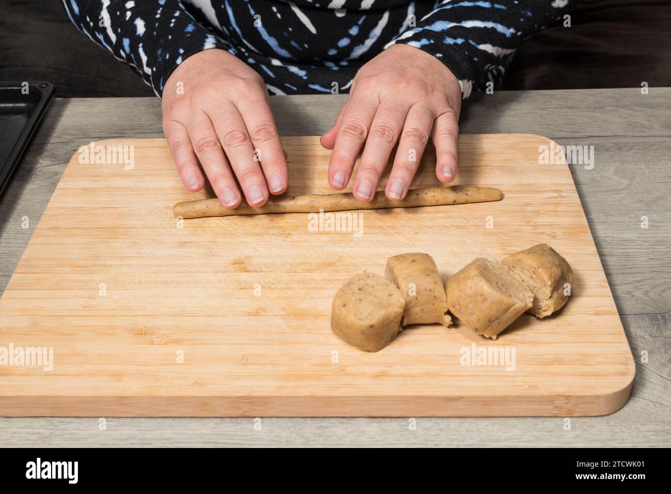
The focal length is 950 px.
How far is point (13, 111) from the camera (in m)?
0.86
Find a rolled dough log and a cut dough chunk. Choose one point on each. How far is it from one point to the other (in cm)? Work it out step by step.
Rolled dough log: at (339, 201), depth ≈ 74.0 cm
Cut dough chunk: at (487, 296), depth ≈ 62.7 cm
Gap in the image plane ≈ 11.9 cm
Depth gap = 74.0 − 62.7 = 11.3 cm
Distance = √(gap in the image plane² + depth gap²) = √(11.9² + 11.3²) = 16.4 cm
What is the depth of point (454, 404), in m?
0.62
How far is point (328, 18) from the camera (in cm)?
84.3
